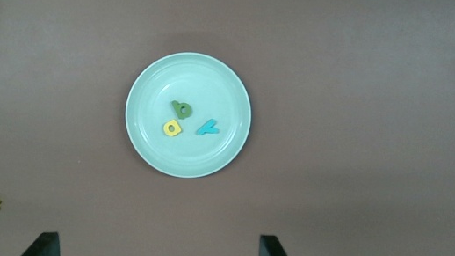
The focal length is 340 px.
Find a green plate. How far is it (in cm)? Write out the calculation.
Pixel: (209, 92)
Opposite edges: (126, 115), (250, 115)
Size in the image = 250 - 126 = 124 px
Actual size: about 19.9 cm
Depth = focal length * actual size / size in the image = 340 * 19.9 / 124 = 54.6 cm
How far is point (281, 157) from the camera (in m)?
0.563
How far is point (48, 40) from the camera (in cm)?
56.6
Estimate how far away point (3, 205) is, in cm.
58.9
